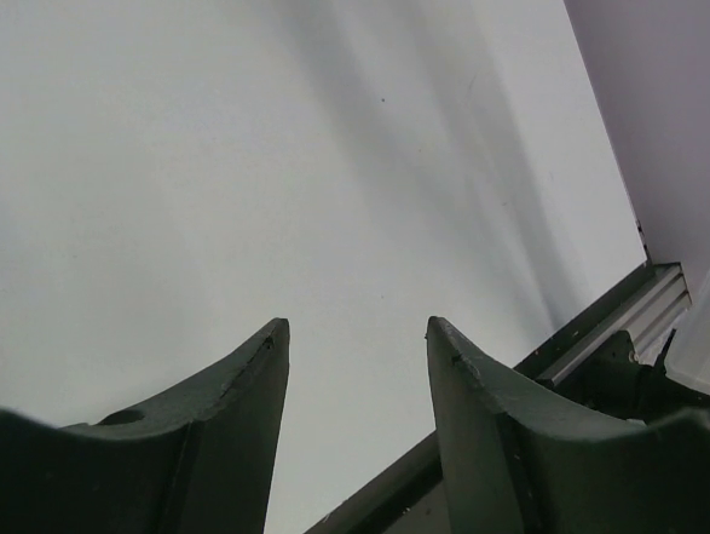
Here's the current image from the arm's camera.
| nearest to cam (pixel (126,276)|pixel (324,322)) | pixel (126,276) |
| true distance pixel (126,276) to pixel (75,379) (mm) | 69 |
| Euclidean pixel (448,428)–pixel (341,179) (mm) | 319 |
